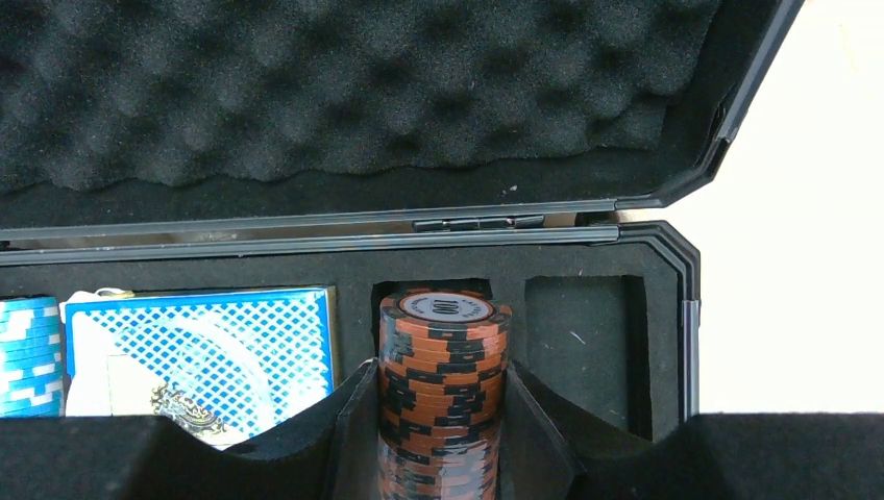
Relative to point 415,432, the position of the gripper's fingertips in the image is higher.
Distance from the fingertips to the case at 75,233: 13.2 centimeters.
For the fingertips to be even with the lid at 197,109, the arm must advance 4.6 centimeters.
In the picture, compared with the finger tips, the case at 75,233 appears higher.
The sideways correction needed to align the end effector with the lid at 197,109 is 7.3 centimeters left.
